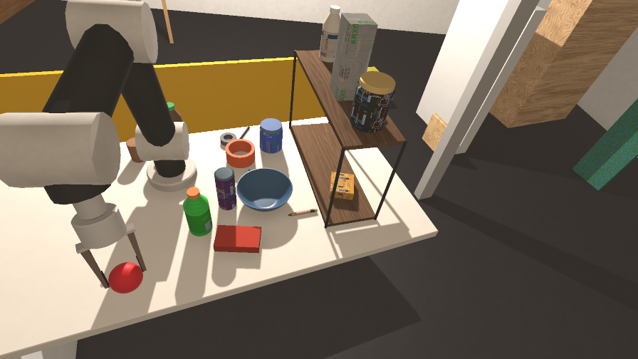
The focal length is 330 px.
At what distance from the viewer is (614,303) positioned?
1845mm

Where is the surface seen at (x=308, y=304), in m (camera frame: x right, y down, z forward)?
(-0.051, 0.620, 1.629)

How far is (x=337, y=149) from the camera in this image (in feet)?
3.970

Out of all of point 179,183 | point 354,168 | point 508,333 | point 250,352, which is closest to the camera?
point 179,183

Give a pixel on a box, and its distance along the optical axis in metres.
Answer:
(237, 238), 0.877 metres

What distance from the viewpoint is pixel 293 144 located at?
1216 mm

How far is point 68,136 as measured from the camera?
1.446ft

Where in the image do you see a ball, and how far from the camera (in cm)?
[125,278], 59.5 cm

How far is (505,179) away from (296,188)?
80.74 inches

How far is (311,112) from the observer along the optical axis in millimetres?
1680

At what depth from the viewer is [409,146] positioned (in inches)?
103.28

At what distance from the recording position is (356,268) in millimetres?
1799

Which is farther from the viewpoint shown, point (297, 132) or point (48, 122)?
point (297, 132)

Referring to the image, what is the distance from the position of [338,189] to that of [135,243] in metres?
0.589

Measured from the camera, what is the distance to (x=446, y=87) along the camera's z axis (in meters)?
2.582

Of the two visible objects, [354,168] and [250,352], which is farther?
[250,352]

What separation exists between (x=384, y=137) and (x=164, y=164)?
62.6 cm

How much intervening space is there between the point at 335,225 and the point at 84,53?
710 millimetres

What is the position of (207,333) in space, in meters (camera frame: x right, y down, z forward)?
(-0.502, 0.695, 1.480)
